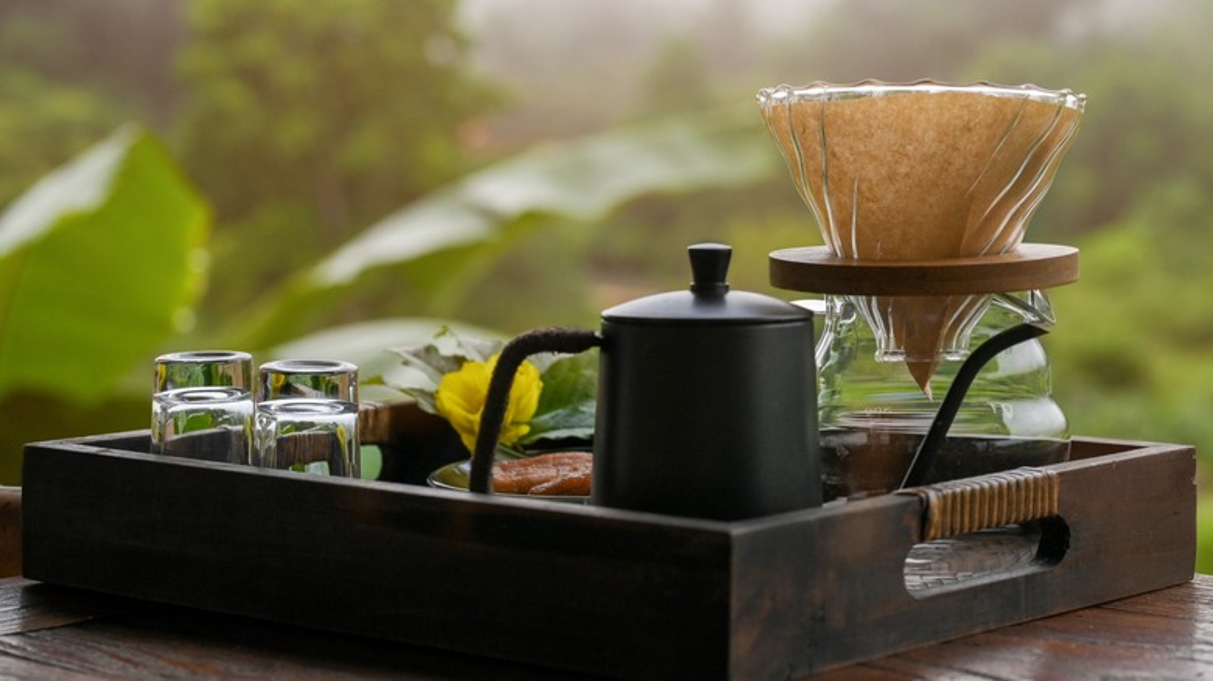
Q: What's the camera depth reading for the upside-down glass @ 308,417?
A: 35.4 in
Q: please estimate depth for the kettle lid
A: 32.5 in
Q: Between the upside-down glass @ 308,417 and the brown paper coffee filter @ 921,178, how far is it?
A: 9.7 in
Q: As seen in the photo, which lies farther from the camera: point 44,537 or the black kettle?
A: point 44,537
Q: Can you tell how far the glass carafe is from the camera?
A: 36.3 in
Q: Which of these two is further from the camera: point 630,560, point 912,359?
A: point 912,359
